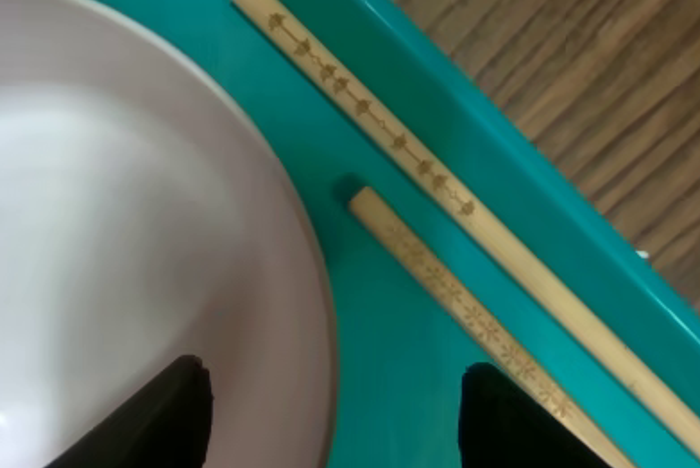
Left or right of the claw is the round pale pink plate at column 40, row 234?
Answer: left
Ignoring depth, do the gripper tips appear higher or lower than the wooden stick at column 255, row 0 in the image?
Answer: lower
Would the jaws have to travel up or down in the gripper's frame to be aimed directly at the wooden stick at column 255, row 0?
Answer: up
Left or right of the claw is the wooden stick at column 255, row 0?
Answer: left
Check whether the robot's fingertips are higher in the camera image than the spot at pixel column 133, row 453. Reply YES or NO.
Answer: YES
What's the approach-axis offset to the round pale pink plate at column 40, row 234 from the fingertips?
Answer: 34 mm
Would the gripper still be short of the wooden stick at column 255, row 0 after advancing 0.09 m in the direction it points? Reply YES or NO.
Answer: NO
